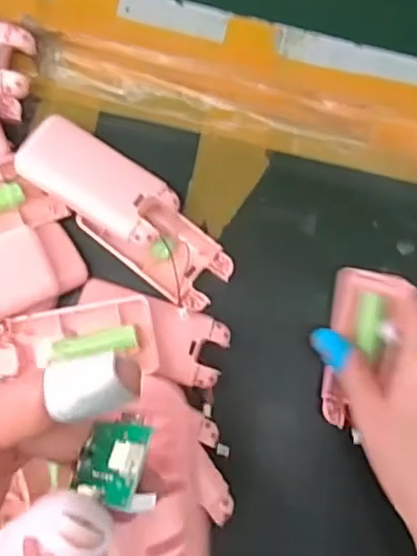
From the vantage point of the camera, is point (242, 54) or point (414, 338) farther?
point (242, 54)

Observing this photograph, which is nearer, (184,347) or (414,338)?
(414,338)

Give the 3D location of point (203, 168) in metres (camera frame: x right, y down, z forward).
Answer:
(-0.003, -0.071, 0.395)

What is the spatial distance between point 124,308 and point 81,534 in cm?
22.4

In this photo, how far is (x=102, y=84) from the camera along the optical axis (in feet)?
1.299

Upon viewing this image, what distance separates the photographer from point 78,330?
360 millimetres

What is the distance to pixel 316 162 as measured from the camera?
16.02 inches

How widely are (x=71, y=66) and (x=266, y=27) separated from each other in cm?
12.8

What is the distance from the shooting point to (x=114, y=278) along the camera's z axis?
0.386 m

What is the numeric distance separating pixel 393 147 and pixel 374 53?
62 millimetres

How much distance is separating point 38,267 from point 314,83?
20.4 cm

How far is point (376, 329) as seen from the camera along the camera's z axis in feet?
1.230

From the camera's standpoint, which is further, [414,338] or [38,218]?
[38,218]

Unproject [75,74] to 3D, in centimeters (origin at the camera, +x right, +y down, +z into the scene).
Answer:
(-8.6, -13.2, 39.5)

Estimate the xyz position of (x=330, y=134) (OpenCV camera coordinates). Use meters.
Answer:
(0.080, -0.094, 0.396)

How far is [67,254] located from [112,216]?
0.038 m

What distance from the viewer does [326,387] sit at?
1.226ft

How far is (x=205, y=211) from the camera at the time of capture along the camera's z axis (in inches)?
15.47

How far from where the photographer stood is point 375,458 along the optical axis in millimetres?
329

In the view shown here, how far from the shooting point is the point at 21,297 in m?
0.350

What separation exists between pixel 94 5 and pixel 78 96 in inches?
2.23
